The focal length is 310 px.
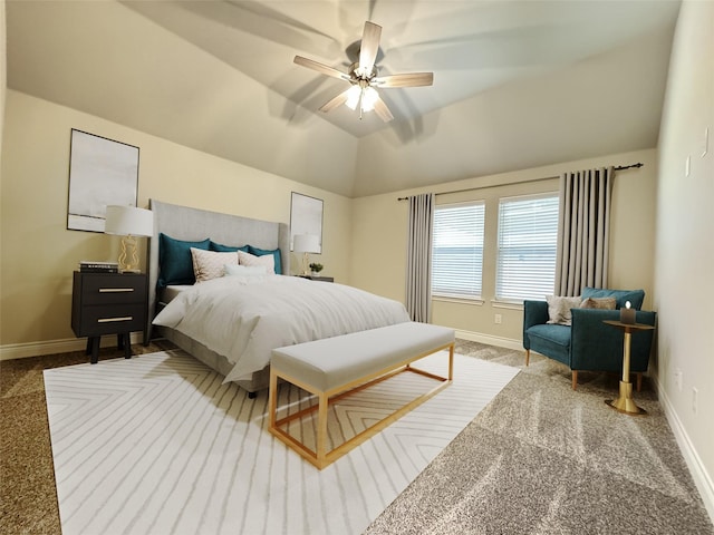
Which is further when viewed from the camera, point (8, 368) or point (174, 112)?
point (174, 112)

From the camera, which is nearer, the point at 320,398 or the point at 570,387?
the point at 320,398

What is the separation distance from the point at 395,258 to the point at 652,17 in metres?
3.89

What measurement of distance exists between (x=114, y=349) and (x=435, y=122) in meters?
4.66

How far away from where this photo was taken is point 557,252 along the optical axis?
3770 mm

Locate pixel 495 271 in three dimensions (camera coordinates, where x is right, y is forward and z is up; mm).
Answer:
(1963, 4375, -55)

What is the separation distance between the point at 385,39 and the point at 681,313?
3.10 meters

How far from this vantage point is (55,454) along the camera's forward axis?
1.50 metres

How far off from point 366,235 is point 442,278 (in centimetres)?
170

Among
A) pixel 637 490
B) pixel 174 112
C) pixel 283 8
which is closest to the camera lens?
pixel 637 490

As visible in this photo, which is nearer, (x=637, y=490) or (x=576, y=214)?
(x=637, y=490)

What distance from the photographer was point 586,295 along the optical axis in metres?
3.32

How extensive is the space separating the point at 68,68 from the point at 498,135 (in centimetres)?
453

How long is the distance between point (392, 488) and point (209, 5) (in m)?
3.58

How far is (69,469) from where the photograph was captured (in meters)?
1.40

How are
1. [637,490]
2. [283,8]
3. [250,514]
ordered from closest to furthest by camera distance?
[250,514] → [637,490] → [283,8]

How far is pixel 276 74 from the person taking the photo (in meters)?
3.39

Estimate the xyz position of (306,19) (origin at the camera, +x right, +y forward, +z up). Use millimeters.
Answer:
(-428, 2609, 2092)

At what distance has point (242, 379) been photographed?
208cm

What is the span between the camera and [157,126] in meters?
3.54

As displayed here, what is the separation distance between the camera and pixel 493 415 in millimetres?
2137

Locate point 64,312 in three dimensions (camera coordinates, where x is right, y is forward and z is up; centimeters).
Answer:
(-294, 311, -45)

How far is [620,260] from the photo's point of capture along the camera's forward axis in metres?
3.43
